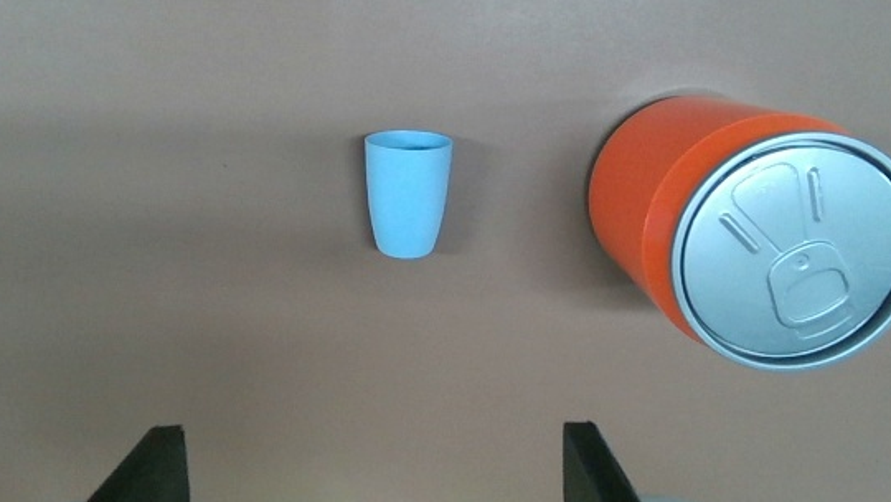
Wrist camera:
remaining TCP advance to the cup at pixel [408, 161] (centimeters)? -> I'd say 39 centimeters.
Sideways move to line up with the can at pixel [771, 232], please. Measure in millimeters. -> Something like 243 millimeters right.
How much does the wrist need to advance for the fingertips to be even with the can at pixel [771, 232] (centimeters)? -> 25 centimeters more.
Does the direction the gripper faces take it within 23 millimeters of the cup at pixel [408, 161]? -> Nope
